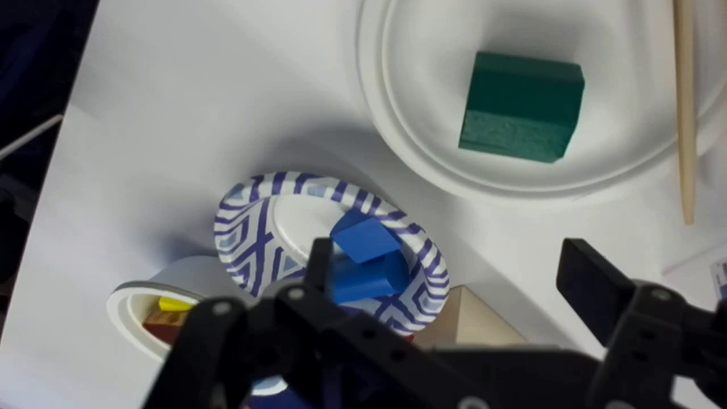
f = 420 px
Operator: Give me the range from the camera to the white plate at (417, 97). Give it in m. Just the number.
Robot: 0.196
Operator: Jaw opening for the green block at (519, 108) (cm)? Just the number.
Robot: 4.2
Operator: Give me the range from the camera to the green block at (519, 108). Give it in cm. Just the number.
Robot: 16.2
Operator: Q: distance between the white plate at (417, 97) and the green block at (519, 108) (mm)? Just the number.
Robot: 51
